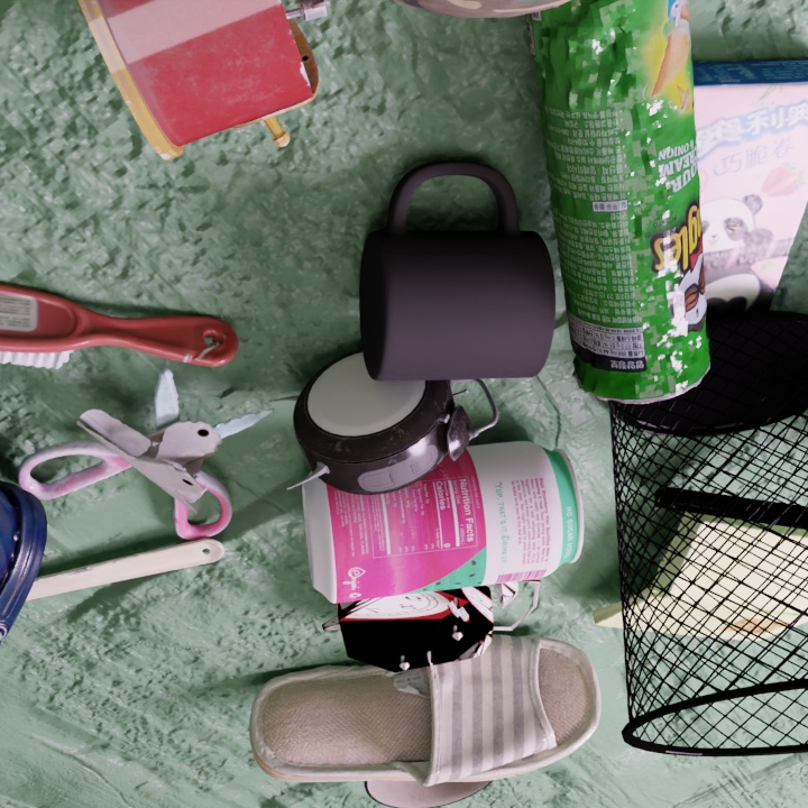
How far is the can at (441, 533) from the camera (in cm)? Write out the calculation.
Endpoints: (306, 540), (583, 506)
Actual size ≈ 17.6 cm
Size in the image = √((583 − 306)² + (540 − 506)²) = 279 px
Focal length ≈ 1030 px
Distance = focal length × actual size ÷ size in the image = 1030 × 17.6 ÷ 279 = 65.0 cm
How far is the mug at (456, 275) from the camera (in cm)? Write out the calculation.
Endpoints: (456, 160), (456, 380)
Actual size ≈ 11.5 cm
Size in the image = 380 − 160 = 220 px
Distance = focal length × actual size ÷ size in the image = 1030 × 11.5 ÷ 220 = 53.8 cm
